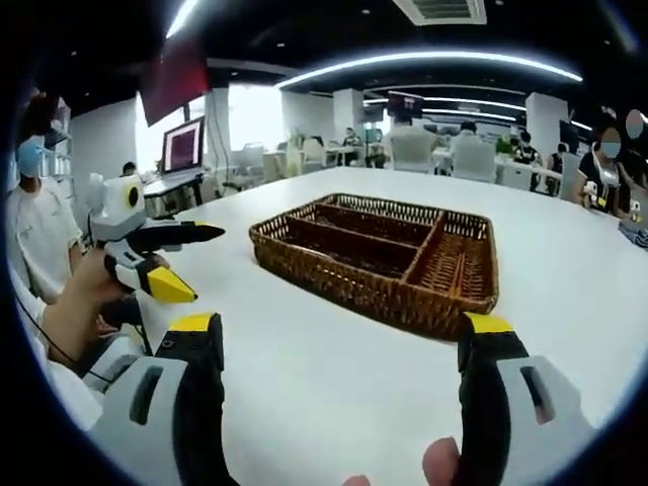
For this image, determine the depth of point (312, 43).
266.6 centimeters.
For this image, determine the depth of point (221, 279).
27.9 centimeters.
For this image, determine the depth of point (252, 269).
30.6 centimeters.
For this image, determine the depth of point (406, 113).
259.3 centimeters.
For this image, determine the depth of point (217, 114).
334.2 centimeters.
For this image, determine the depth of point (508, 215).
47.6 centimeters.
